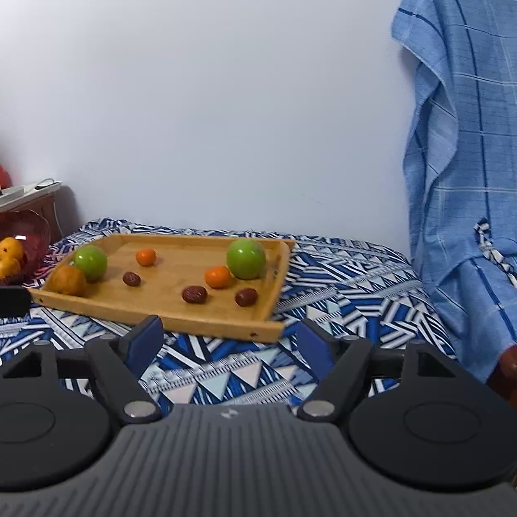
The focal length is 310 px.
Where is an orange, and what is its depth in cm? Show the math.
Location: (217, 277)
Opposite edges: (205, 281), (230, 274)
Apparent size = √((230 - 205)² + (281 - 274)²) = 26 px
Real size ≈ 3.5 cm
Depth = focal length · real size / apparent size = 310 · 3.5 / 26 = 41.7 cm
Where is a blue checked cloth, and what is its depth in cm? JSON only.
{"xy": [484, 153], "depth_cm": 41.1}
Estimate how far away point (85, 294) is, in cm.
41.7
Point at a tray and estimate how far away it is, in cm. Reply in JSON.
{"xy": [185, 258], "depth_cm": 51.8}
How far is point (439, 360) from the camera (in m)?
0.068
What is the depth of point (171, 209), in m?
0.770
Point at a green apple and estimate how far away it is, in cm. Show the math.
Location: (246, 257)
Opposite edges: (246, 238), (246, 279)
Apparent size = 279 - 238 = 41 px
Real size ≈ 5.7 cm
Depth = focal length · real size / apparent size = 310 · 5.7 / 41 = 43.1 cm
